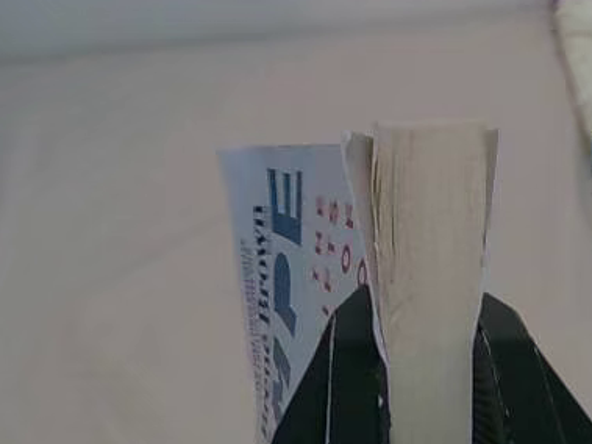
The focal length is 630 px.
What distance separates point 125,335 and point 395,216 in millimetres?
519

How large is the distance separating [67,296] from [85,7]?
0.526 m

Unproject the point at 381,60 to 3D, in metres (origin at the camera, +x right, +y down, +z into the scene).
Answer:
(0.112, -0.209, 0.827)

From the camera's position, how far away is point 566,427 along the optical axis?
0.067 metres

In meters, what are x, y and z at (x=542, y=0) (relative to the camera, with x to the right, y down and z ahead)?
(0.337, -0.302, 0.845)

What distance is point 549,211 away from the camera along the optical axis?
0.553 meters

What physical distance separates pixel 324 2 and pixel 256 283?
2.551 ft

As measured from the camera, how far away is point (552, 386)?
71mm

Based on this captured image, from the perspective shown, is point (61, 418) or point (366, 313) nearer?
point (366, 313)

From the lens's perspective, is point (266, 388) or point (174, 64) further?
point (174, 64)

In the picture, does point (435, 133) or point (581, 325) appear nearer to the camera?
point (435, 133)

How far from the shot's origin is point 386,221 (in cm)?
8.2

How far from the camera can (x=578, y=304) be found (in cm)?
47.1

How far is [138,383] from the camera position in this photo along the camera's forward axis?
52.3cm

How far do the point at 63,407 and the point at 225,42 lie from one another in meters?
0.594

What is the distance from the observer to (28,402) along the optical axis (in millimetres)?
540

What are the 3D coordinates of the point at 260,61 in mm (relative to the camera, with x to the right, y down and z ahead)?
(-48, -218, 888)

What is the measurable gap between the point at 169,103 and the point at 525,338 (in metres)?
0.822

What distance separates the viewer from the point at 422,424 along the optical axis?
0.075 m

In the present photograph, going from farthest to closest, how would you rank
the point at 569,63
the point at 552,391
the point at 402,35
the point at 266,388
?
the point at 402,35, the point at 569,63, the point at 266,388, the point at 552,391

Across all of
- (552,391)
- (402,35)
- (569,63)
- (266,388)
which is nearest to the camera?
(552,391)

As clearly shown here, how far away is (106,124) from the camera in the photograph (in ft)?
2.809
